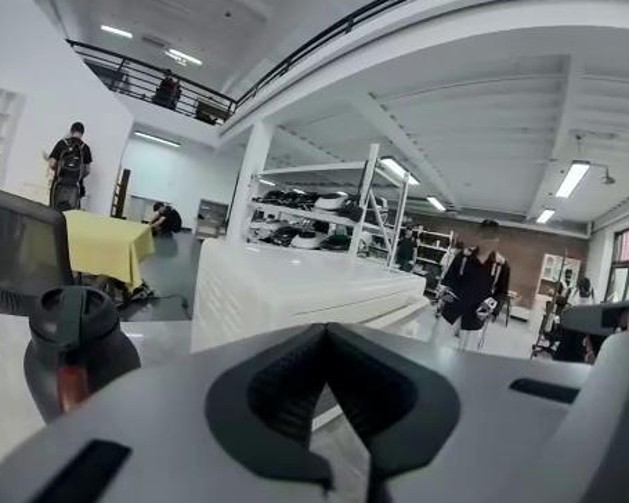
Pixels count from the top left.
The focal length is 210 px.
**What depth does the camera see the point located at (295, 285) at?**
About 0.23 m.

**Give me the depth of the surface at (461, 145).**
About 2.30 m.

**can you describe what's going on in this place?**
it's a big, bright indoor workspace with white walls, a railed upper level and metal shelves full of dark and white items. a few people are around, including one standing with a backpack and one crouching on the floor. a black gripper is in the foreground, with a white boxy object just past it and a table with a yellow cover off to the left.

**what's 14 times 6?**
it's 84

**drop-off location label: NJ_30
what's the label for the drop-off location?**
the drop-off location is labelled NJ_30.

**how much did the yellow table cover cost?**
can't tell from a photo

